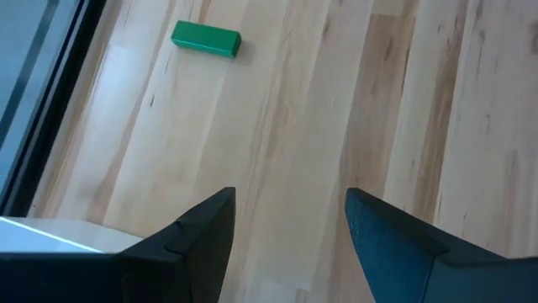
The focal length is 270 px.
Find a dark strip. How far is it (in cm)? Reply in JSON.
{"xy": [26, 76], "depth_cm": 33.3}
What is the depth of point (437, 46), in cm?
26.2
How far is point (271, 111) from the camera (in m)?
0.278
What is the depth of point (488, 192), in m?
0.232
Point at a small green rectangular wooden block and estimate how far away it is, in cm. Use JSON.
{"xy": [206, 38], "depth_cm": 29.2}
